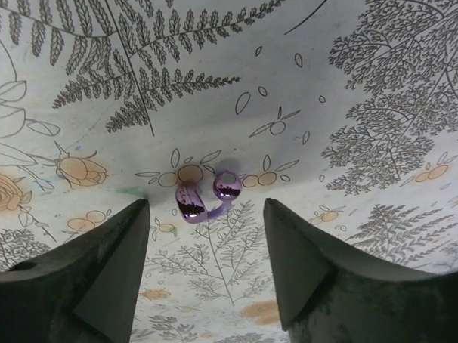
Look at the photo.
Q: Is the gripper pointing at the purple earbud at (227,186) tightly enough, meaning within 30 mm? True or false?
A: true
